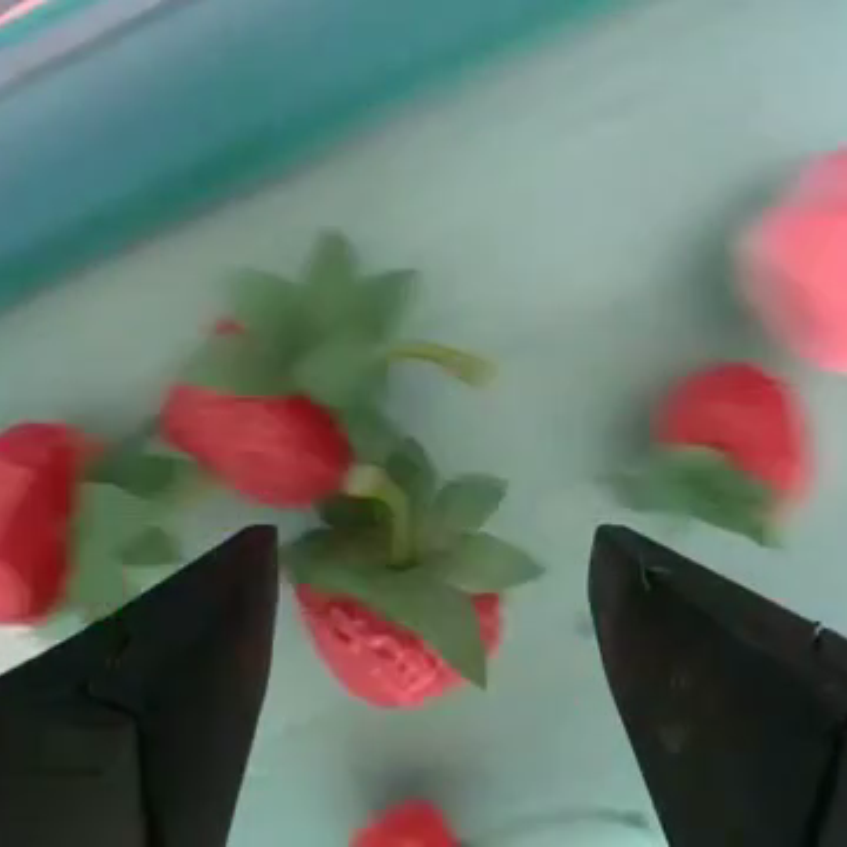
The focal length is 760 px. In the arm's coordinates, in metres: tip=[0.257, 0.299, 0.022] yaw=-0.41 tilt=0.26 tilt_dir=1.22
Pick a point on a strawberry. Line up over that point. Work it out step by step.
Strawberry: at (728, 469)
Spot straight below the gripper: (416, 536)
Offset right in the image: about 0.052 m
Offset up in the image: about 0.012 m
Image right, in the arm's axes = (cos(yaw), sin(yaw)) = (cos(-0.41), sin(-0.41)) = (0.917, -0.399)
Image up, in the arm's axes = (-sin(yaw), cos(yaw)) = (0.399, 0.917)
Move = offset right * image right + offset up * image up = 0.052 * (0.917, -0.399) + 0.012 * (0.399, 0.917) = (0.052, -0.010) m
Goal = tip + move = (0.257, 0.299) + (0.052, -0.010) = (0.309, 0.289) m
Distance to move = sqrt(0.052^2 + (-0.010)^2) = 0.053 m
Lined up already (within 0.02 m)? 0.053 >= 0.02, so no
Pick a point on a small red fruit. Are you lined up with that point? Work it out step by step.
Small red fruit: at (1, 490)
Spot straight below the gripper: (416, 536)
Offset right in the image: about -0.063 m
Offset up in the image: about 0.011 m
Image right, in the arm's axes = (cos(yaw), sin(yaw)) = (cos(-0.41), sin(-0.41)) = (0.917, -0.399)
Image up, in the arm's axes = (-sin(yaw), cos(yaw)) = (0.399, 0.917)
Move = offset right * image right + offset up * image up = -0.063 * (0.917, -0.399) + 0.011 * (0.399, 0.917) = (-0.053, 0.035) m
Goal = tip + move = (0.257, 0.299) + (-0.053, 0.035) = (0.204, 0.334) m
Distance to move = sqrt((-0.053)^2 + 0.035^2) = 0.064 m
Lined up (within 0.02 m)? 0.064 >= 0.02, so no
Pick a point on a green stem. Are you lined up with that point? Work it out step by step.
Green stem: at (471, 368)
Spot straight below the gripper: (416, 536)
Offset right in the image: about 0.010 m
Offset up in the image: about 0.029 m
Image right, in the arm's axes = (cos(yaw), sin(yaw)) = (cos(-0.41), sin(-0.41)) = (0.917, -0.399)
Image up, in the arm's axes = (-sin(yaw), cos(yaw)) = (0.399, 0.917)
Move = offset right * image right + offset up * image up = 0.010 * (0.917, -0.399) + 0.029 * (0.399, 0.917) = (0.021, 0.023) m
Goal = tip + move = (0.257, 0.299) + (0.021, 0.023) = (0.278, 0.322) m
Distance to move = sqrt(0.021^2 + 0.023^2) = 0.031 m
Lined up (within 0.02 m)? 0.031 >= 0.02, so no
